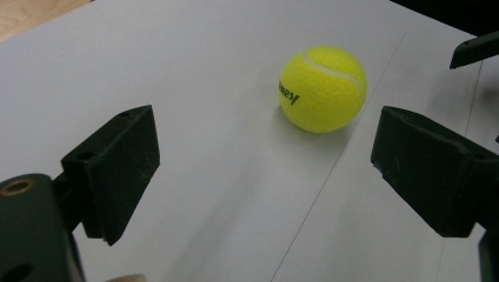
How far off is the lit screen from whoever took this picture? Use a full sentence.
I'd need a view that shows the lit screen, and this one doesn't.
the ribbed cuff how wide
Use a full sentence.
I'd need a view that shows the ribbed cuff, and this one doesn't.
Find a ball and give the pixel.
(323,88)
